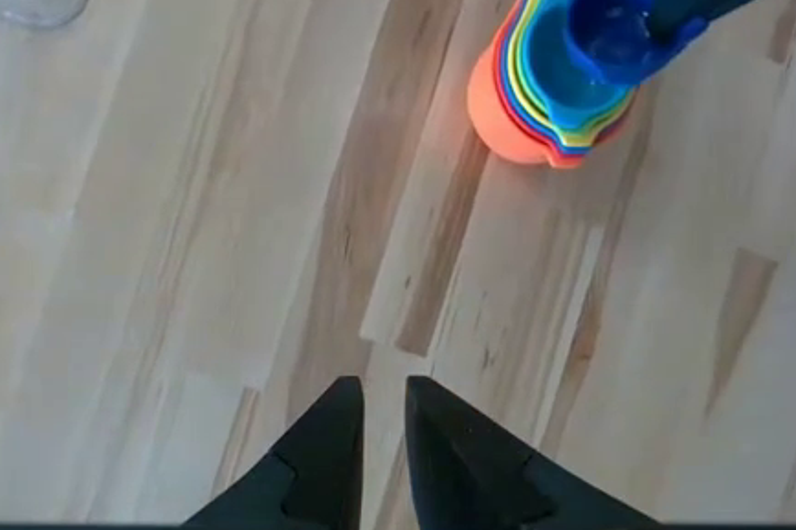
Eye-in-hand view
Which side of the fingers is the blue cup near <608, 11> on, and how far over?
1. 12.4 cm left
2. 12.4 cm right
2
How far forward must the end effector still travel before its fingertips draw level with the blue cup near <608, 11>?
1. 13.6 cm
2. 22.8 cm
2
Going by the picture from the wrist, should the gripper shift up or shift down to point at the blue cup near <608, 11>?
1. up
2. down
1
